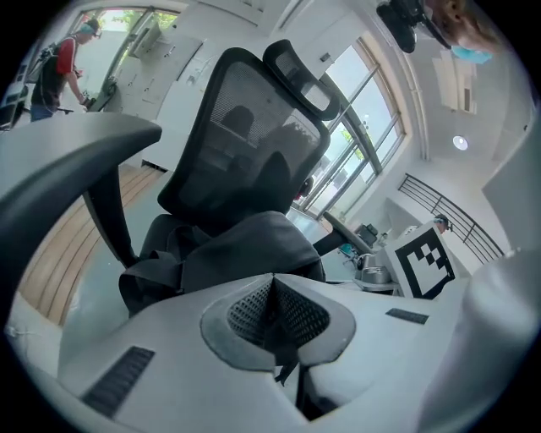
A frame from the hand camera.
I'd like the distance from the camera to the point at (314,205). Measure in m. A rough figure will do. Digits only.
3.4

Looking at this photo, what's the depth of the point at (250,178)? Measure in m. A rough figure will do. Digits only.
0.4

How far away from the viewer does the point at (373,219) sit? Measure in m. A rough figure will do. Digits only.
4.1

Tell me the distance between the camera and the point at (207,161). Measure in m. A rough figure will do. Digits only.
0.3

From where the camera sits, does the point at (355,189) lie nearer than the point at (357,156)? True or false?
False.

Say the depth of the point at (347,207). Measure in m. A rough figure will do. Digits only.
3.8

